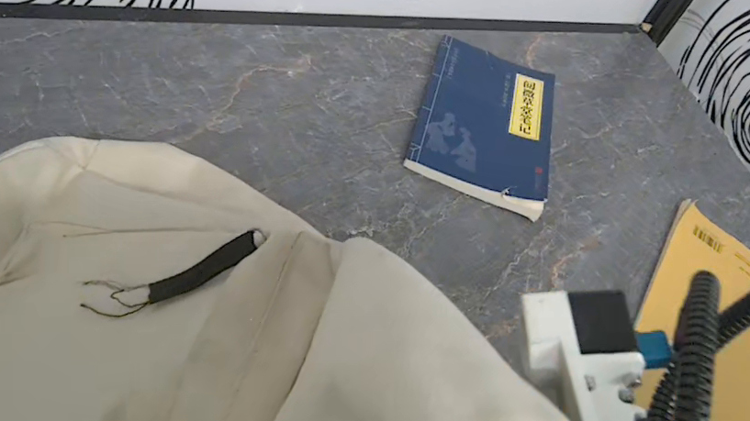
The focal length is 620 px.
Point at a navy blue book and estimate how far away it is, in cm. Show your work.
Pixel: (480, 142)
Edge pixels: (423, 101), (549, 150)
Apparent span = √((549 − 423)² + (150 − 101)²) = 135 px
Real span ≈ 12.9 cm
Distance = focal length × real span / apparent span = 620 × 12.9 / 135 = 59.2 cm
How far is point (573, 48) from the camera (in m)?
0.76
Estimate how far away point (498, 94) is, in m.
0.63
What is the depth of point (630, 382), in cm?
25.3
